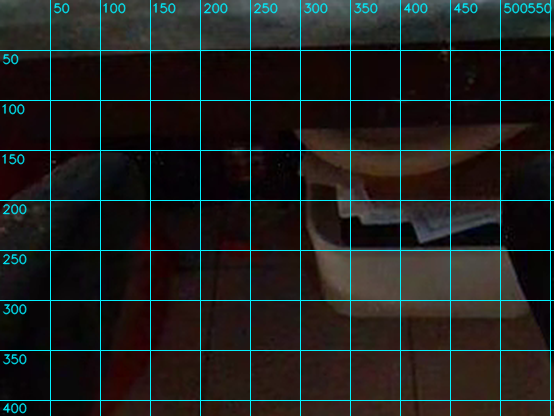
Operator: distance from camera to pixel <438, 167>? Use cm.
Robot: 69.6 cm.
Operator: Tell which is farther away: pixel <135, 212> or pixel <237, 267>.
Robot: Pixel <237, 267>.
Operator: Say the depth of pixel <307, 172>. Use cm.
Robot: 75.3 cm.
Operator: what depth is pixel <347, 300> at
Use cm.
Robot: 87.7 cm.
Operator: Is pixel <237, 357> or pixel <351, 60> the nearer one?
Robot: Pixel <351, 60>.
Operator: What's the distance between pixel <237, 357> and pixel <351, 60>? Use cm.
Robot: 74.1 cm.
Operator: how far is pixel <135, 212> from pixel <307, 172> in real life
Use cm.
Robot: 65.9 cm.
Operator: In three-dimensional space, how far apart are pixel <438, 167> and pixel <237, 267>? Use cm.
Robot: 39.3 cm.
